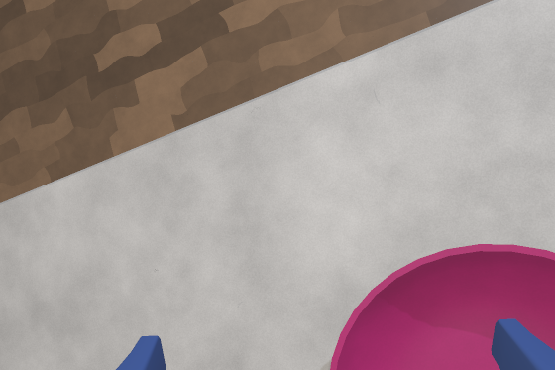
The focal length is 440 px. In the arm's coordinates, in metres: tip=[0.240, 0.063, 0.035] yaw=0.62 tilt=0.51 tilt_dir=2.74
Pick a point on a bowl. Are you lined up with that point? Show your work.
Bowl: pixel (445, 335)
Where the gripper would land: (362, 288)
Error right in the picture ≈ 0.040 m
Error up in the picture ≈ -0.023 m
Picture right, in the arm's axes = (cos(yaw), sin(yaw)) = (cos(0.62), sin(0.62)) = (0.814, 0.581)
Picture up, in the arm's axes = (-sin(yaw), cos(yaw)) = (-0.581, 0.814)
Move = error right × picture right + error up × picture up = 0.040 × (0.814, 0.581) + (-0.023) × (-0.581, 0.814) = (0.046, 0.005) m
New position = tip + move = (0.240, 0.063) + (0.046, 0.005) = (0.286, 0.068) m
Distance to move = √(0.046² + 0.005²) = 0.046 m
Lined up (within 0.02 m)? 0.046 ≥ 0.02, so no
